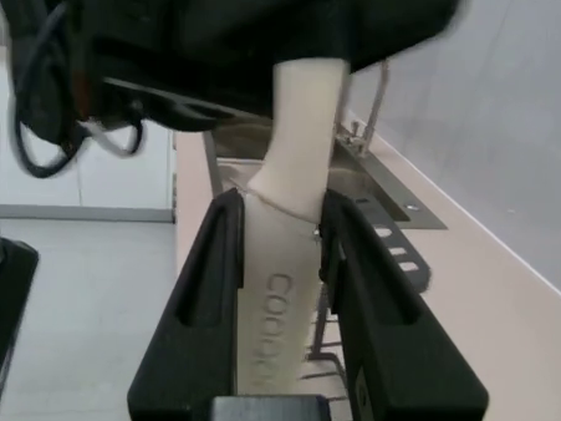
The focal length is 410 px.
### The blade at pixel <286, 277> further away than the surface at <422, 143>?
no

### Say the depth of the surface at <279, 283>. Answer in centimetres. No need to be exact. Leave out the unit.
12

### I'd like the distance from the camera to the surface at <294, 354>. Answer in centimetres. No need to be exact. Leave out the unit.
13

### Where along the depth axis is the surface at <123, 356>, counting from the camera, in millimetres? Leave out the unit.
1214

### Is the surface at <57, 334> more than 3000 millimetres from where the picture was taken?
no

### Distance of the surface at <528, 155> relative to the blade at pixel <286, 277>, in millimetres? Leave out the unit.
746

